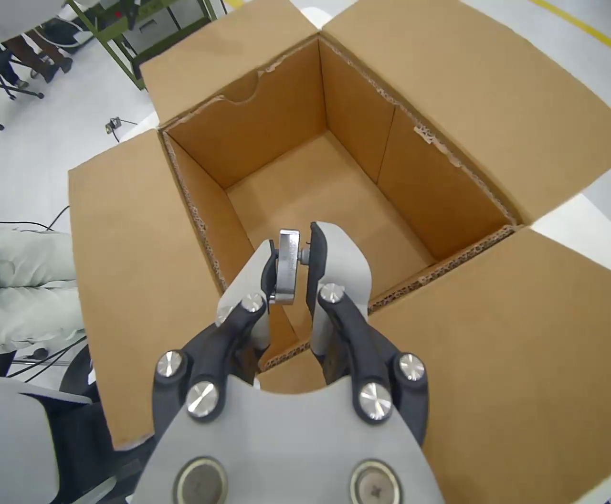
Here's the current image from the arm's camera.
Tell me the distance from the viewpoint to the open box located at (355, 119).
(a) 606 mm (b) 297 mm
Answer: b
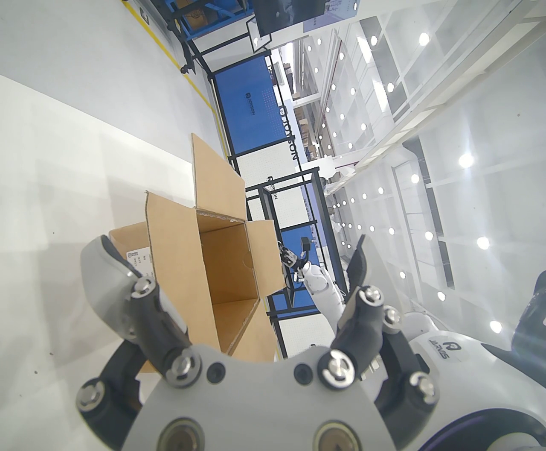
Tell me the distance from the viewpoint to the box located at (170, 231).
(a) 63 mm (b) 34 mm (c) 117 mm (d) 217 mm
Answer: d
